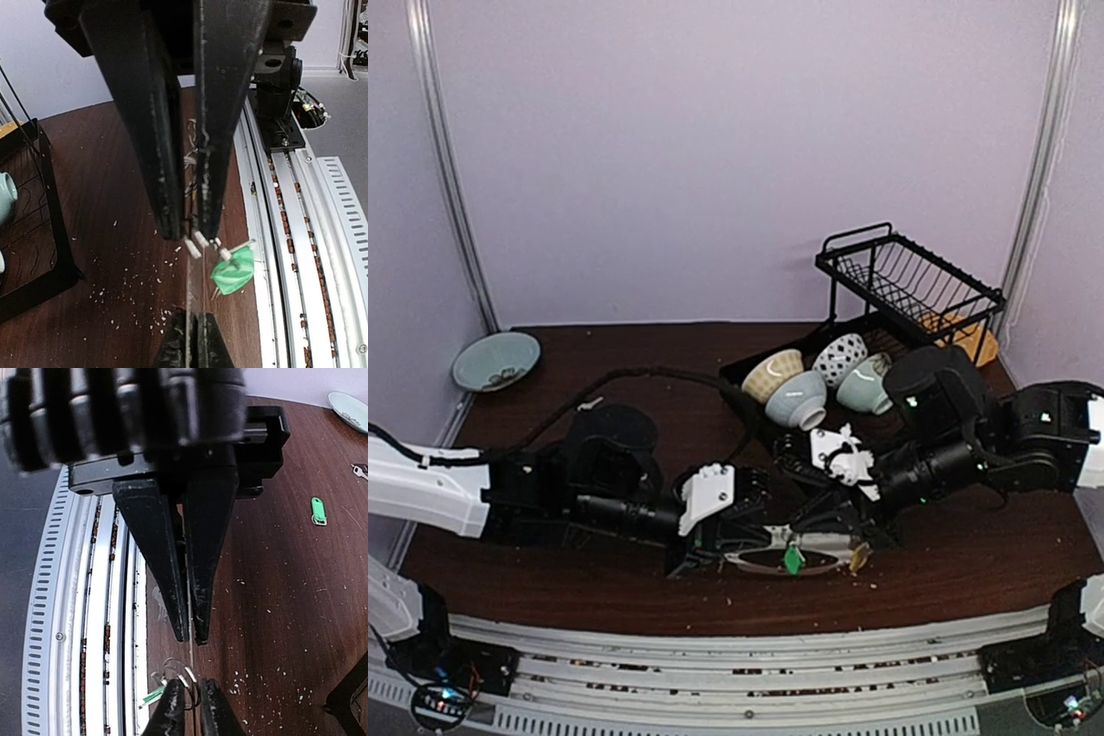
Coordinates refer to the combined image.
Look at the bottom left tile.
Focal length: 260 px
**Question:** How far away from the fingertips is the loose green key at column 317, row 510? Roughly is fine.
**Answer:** 39 centimetres.

